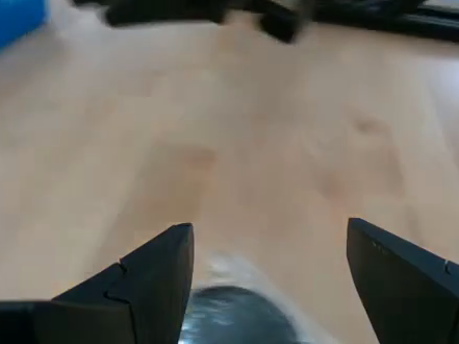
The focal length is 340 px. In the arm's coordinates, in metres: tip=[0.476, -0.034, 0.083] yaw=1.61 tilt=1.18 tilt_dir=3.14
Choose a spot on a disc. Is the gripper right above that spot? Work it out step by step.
Disc: at (234, 319)
Spot straight below the gripper: (243, 332)
Offset right in the image ≈ -0.004 m
Offset up in the image ≈ 0.006 m
Image right, in the arm's axes = (cos(yaw), sin(yaw)) = (cos(1.61), sin(1.61)) = (-0.039, 0.999)
Image up, in the arm's axes = (-sin(yaw), cos(yaw)) = (-0.999, -0.039)
Move = offset right * image right + offset up * image up = -0.004 * (-0.039, 0.999) + 0.006 * (-0.999, -0.039) = (-0.006, -0.004) m
New position = tip + move = (0.476, -0.034) + (-0.006, -0.004) = (0.470, -0.038) m
Length of the move = sqrt((-0.006)^2 + (-0.004)^2) = 0.007 m
Lined up (within 0.02 m)? 0.007 < 0.02, so yes
